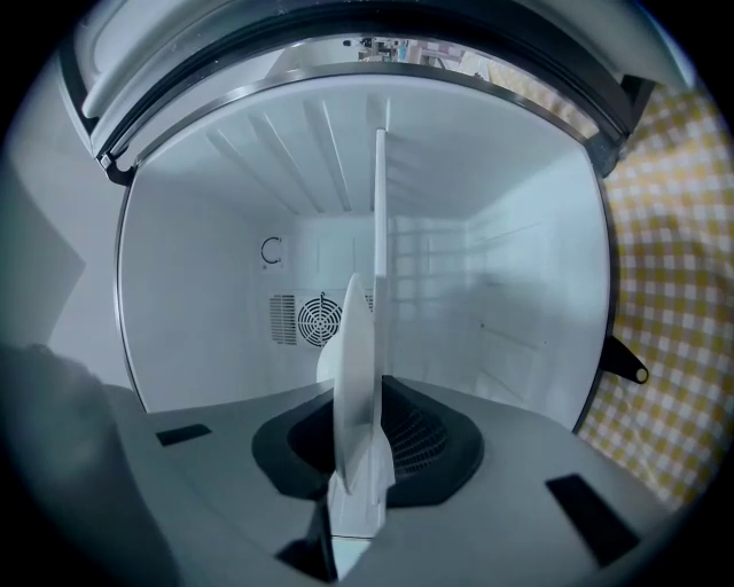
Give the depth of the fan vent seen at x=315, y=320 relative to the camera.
27.1 centimetres

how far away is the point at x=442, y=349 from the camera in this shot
27.4 centimetres

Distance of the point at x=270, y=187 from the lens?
16.4 centimetres

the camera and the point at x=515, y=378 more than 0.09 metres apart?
Yes

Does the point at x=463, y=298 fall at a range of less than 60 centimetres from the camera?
Yes

